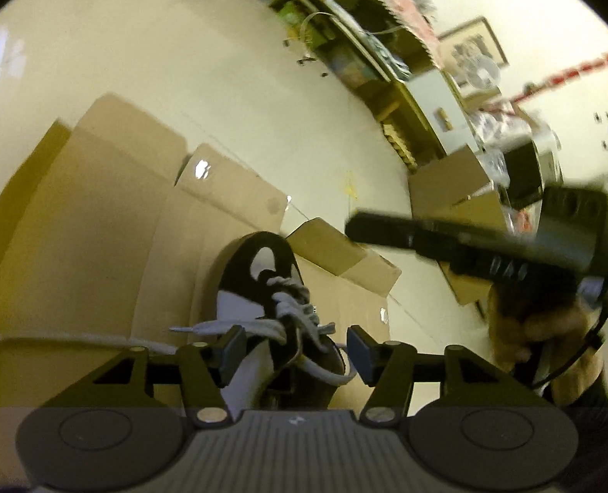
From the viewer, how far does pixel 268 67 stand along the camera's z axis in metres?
0.600

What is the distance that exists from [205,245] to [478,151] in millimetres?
1363

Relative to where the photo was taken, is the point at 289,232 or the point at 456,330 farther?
the point at 456,330

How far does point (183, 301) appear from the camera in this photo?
23.8 centimetres

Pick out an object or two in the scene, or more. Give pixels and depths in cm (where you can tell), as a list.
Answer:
- grey lace [288, 302]
- black-and-white shoe [266, 297]: 23.5 cm
- floor [266, 93]: 53.0 cm

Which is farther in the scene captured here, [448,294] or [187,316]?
[448,294]

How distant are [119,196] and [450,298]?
121.0 cm

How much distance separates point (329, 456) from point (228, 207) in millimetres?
304

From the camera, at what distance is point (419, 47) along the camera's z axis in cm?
91.0

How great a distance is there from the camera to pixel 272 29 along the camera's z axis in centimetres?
77.8

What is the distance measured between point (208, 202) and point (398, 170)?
101.6cm

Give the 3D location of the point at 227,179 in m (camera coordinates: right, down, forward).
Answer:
(-0.089, -0.079, 0.322)

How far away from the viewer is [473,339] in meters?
1.292

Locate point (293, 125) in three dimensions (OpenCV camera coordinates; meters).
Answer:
(-0.020, -0.252, 0.560)

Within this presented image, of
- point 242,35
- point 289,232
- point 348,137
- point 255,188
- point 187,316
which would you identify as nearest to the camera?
point 187,316

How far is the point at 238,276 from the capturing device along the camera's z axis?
0.246 meters

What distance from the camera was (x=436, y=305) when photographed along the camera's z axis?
87.6 centimetres

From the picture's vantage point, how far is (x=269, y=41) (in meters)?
0.691
